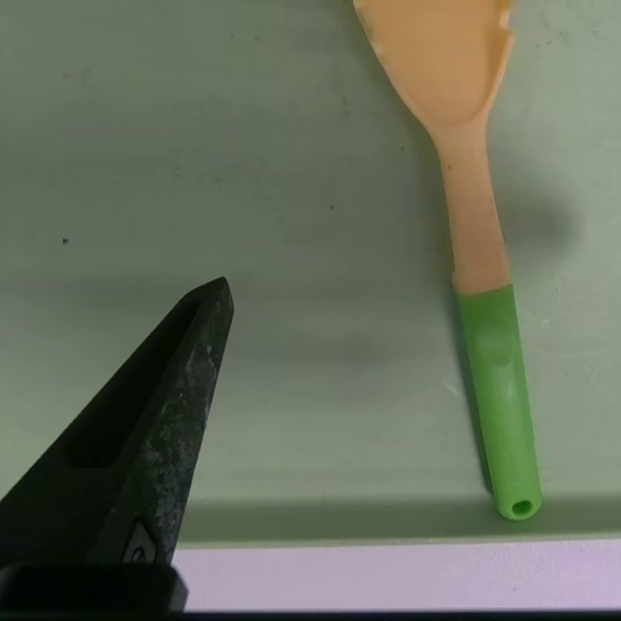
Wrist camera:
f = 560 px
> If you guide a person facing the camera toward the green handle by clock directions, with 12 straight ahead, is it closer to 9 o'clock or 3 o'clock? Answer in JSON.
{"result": "9 o'clock"}
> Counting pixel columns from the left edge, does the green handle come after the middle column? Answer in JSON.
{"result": "yes"}
